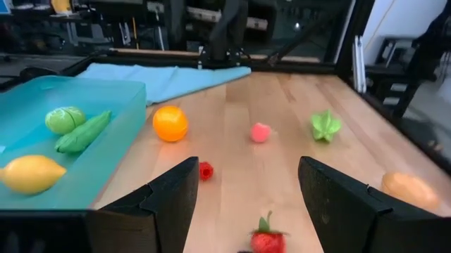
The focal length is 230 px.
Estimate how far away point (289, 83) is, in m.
0.603
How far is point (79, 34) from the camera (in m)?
2.524
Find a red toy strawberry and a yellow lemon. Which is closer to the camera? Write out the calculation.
Red toy strawberry: at (268, 239), depth ≈ 20.7 cm
Yellow lemon: at (32, 172), depth ≈ 24.7 cm
Compare the depths: 20.7 < 24.7
Closer: red toy strawberry
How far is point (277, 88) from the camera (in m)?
0.570
